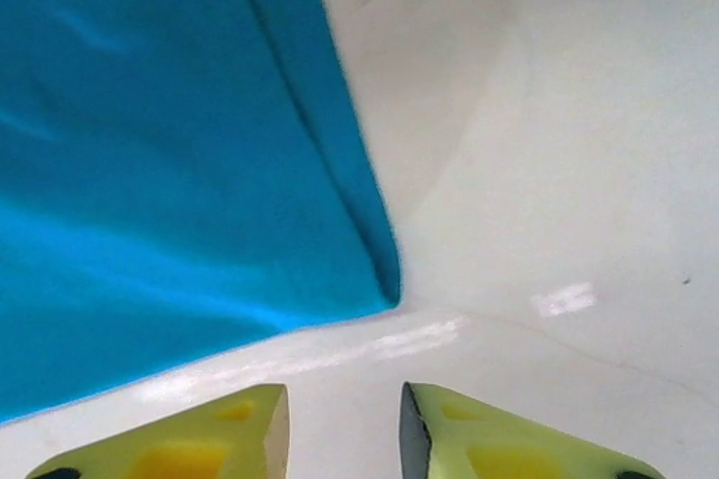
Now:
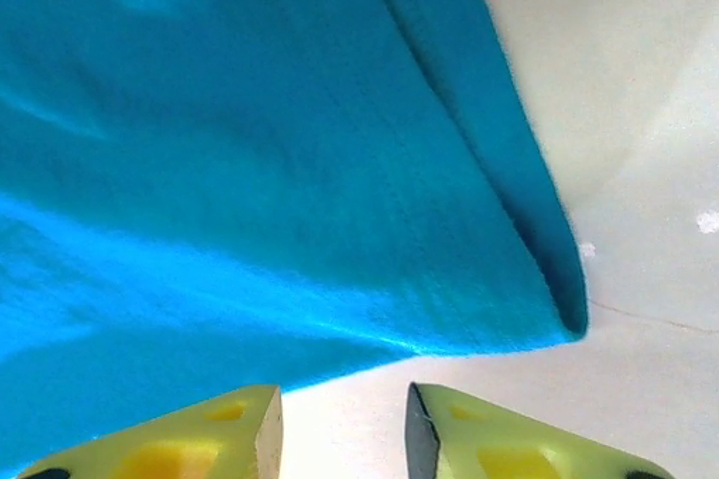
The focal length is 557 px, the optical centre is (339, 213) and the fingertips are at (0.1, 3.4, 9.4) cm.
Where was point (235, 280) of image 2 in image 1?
[143, 262]
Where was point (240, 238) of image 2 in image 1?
[150, 226]
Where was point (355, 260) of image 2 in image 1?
[240, 246]
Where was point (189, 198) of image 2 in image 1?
[111, 192]
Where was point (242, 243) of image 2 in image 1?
[151, 230]
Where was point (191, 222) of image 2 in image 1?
[110, 211]
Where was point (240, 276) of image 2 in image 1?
[148, 258]
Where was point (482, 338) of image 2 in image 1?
[328, 307]
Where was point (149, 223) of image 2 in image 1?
[73, 210]
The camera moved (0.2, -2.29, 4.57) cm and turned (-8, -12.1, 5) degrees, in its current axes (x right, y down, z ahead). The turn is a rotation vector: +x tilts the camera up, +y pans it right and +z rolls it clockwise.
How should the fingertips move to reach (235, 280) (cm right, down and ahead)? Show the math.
In image 1: (143, 262)
Lens distortion: small
Without the rotation = (143, 262) rotated by (8, 12.1, -5) degrees = (270, 194)
Disparity in y = 194 − 280 = -86 px
Pixels from centre = 194 − 213 = -19 px
Depth = (focal length × move down − pixels from centre × move ahead) / disparity = (557 × (-2.29) − (-19) × 4.57) / (-86) = (-1275.53 − (-86.83)) / (-86) = -1188.7 / (-86) = 13.8 cm
Right of the camera = (x − centre x) × depth / focal length = (235 − 339) × 13.8 / 557 = -2.6 cm
Down from the camera = (y − centre y) × depth / focal length = (280 − 213) × 13.8 / 557 = 1.7 cm
From the fingertips = (right, down, depth) − fingertips = (-2.6, 1.7, 13.8) − (0.1, 3.4, 9.4) = (-2.7, -1.7, 4.4) cm
Would closing now pinch that exact spot? no
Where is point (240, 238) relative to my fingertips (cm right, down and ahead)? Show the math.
In image 1: (150, 226)
Lens distortion: small
Without the rotation = (150, 226) rotated by (8, 12.1, -5) degrees = (272, 160)
Disparity in y = 160 − 238 = -78 px
Pixels from centre = 160 − 213 = -53 px
Depth = (focal length × move down − pixels from centre × move ahead) / disparity = (557 × (-2.29) − (-53) × 4.57) / (-78) = (-1275.53 − (-242.21)) / (-78) = -1033.32 / (-78) = 13.2 cm
Right of the camera = (x − centre x) × depth / focal length = (240 − 339) × 13.2 / 557 = -2.3 cm
Down from the camera = (y − centre y) × depth / focal length = (238 − 213) × 13.2 / 557 = 0.6 cm
From the fingertips = (right, down, depth) − fingertips = (-2.3, 0.6, 13.2) − (0.1, 3.4, 9.4) = (-2.4, -2.8, 3.8) cm
Would closing now pinch that exact spot? no
